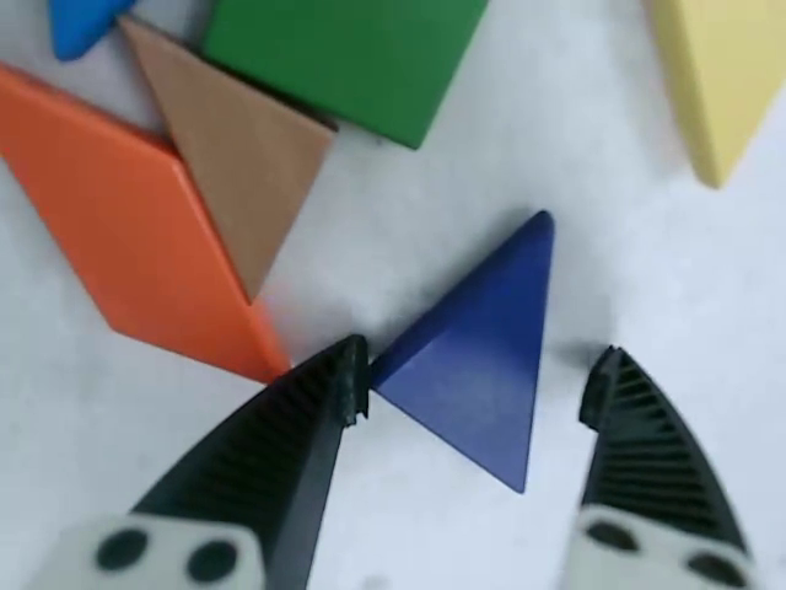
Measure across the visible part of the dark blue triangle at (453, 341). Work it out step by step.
Physical size ≈ 2.9 cm
Edges: (402, 335), (540, 352)
Size in pixels = √((540 - 402)² + (352 - 335)²) = 139 px
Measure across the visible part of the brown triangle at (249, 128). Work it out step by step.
Physical size ≈ 2.0 cm
Edges: (184, 159), (291, 109)
Size in pixels = √((291 - 184)² + (159 - 109)²) = 118 px
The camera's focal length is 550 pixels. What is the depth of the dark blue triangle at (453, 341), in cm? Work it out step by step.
Depth = focal length · physical size / size in pixels = 550 · 2.9 / 139 = 11.5 cm
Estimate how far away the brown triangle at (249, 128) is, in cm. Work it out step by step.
Depth = focal length · physical size / size in pixels = 550 · 2.0 / 118 = 9.3 cm
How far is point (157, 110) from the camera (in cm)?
9.7
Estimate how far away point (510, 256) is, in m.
0.105
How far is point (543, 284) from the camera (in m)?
0.107
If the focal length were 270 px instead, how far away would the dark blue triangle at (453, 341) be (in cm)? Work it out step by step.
Depth = focal length · physical size / size in pixels = 270 · 2.9 / 139 = 5.6 cm
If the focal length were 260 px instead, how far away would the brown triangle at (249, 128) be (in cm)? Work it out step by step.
Depth = focal length · physical size / size in pixels = 260 · 2.0 / 118 = 4.4 cm
